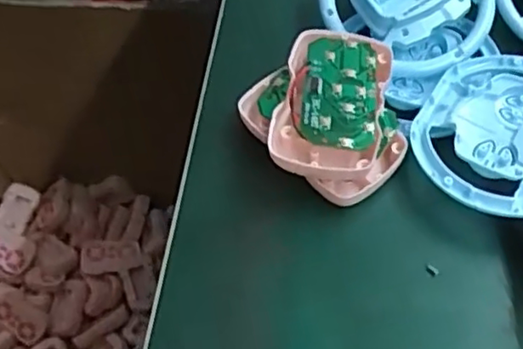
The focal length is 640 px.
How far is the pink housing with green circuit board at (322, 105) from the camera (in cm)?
33.3
